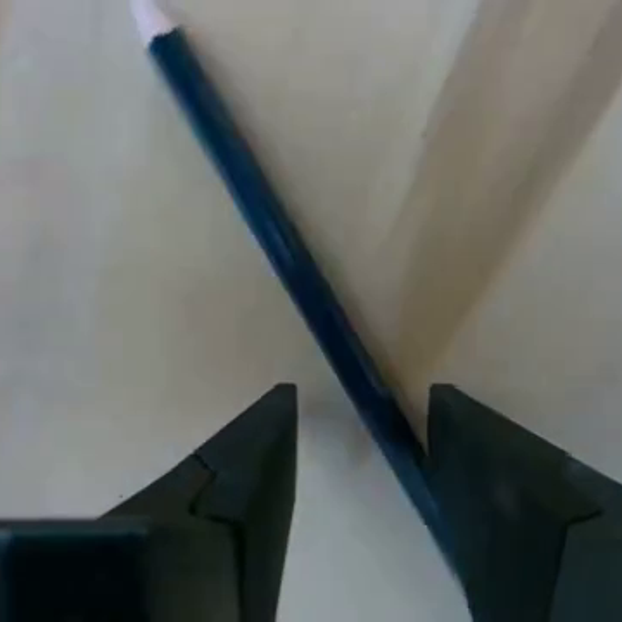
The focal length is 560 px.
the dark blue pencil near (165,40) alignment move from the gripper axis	left: 3.7cm; up: 6.7cm
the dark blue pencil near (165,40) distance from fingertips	7.8cm
